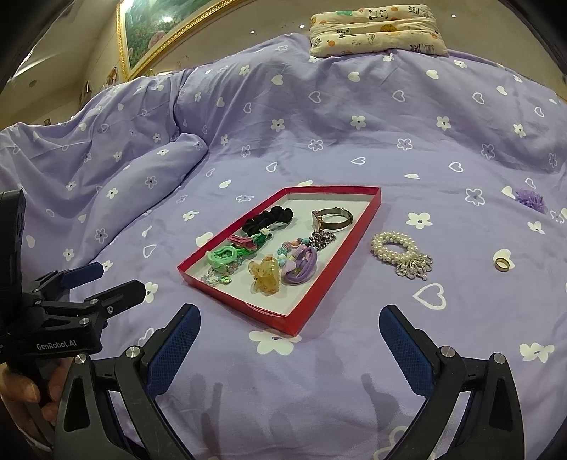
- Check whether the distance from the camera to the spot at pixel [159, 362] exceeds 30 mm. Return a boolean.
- True
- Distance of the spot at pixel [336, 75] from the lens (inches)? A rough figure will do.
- 19 in.
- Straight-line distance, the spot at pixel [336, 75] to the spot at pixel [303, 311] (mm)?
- 645 mm.
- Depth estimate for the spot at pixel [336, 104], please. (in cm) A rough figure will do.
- 51 cm.
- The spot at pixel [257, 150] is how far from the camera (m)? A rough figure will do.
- 0.64 m.
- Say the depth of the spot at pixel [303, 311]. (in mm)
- 186 mm.
